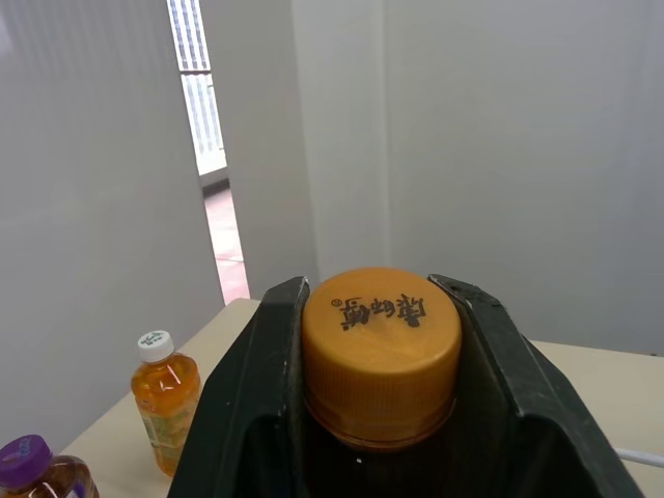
Operator: closer one? the point at (371, 347) / the point at (239, 97)
(1) the point at (371, 347)
(2) the point at (239, 97)
Robot: (1)
Operator: camera to the point at (466, 134) distance pls
(1) 85 cm
(2) 35 cm
(3) 54 cm
Robot: (1)
Operator: The point at (385, 148) or the point at (413, 299): which one is nearer the camera?
(1) the point at (413, 299)
(2) the point at (385, 148)
Robot: (1)
Operator: Which object has the greater depth, the point at (403, 113) or the point at (37, 34)?
(1) the point at (37, 34)
(2) the point at (403, 113)
Robot: (2)
Operator: What's the straight distance from the point at (413, 299) over to the point at (37, 34)?
(1) 135 cm
(2) 64 cm
(3) 283 cm
Robot: (2)
